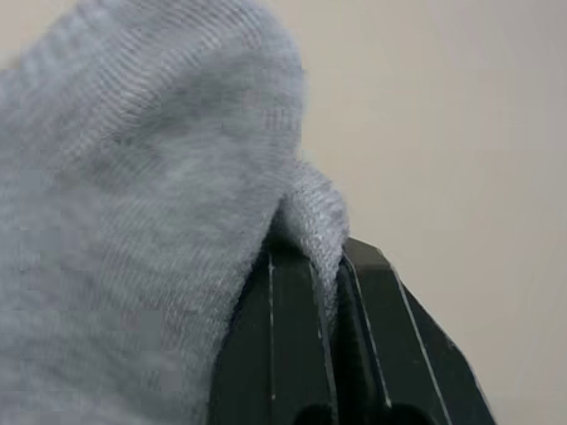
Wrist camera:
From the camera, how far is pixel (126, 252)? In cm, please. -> Roughly 7.9 cm
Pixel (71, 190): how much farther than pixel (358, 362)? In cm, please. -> Roughly 2.3 cm
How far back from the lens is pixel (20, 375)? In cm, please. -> Roughly 7.7 cm
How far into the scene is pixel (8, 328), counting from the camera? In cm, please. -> Roughly 7.9 cm
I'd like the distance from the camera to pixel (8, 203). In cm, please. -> Roughly 8.8 cm
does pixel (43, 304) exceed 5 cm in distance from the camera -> Yes
